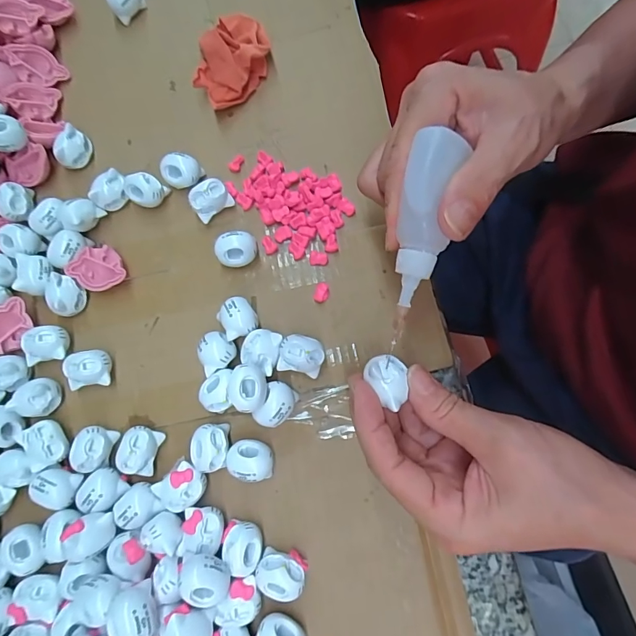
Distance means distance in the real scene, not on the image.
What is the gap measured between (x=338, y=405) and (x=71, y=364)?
15.8 cm

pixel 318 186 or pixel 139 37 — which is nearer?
pixel 318 186

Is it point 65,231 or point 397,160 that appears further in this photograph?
point 65,231

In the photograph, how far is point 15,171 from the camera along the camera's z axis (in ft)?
0.95

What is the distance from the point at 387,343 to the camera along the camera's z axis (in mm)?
254

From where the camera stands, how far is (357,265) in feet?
0.89

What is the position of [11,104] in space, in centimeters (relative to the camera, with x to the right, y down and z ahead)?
(-21.0, -14.6, 28.9)

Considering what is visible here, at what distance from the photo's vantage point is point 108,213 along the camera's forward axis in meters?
0.28

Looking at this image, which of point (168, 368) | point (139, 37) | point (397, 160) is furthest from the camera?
point (139, 37)

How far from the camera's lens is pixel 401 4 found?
0.60 metres

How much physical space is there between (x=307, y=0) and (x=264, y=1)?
33 millimetres

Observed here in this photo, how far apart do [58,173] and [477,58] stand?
2.193 ft

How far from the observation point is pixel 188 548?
0.22 metres

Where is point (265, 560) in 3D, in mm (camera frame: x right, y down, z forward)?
(-28, 128, 222)

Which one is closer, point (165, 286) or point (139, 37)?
point (165, 286)

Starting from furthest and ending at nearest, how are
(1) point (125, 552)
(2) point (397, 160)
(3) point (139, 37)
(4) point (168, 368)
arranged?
(3) point (139, 37), (4) point (168, 368), (1) point (125, 552), (2) point (397, 160)

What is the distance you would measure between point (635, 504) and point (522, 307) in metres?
0.23

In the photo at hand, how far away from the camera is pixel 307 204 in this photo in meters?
0.28

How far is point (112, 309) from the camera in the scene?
0.27m

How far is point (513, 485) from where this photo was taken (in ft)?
0.58

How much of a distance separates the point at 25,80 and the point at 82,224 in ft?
0.42

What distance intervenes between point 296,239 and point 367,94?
123mm

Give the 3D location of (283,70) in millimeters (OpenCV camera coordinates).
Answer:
(-25, -179, 304)
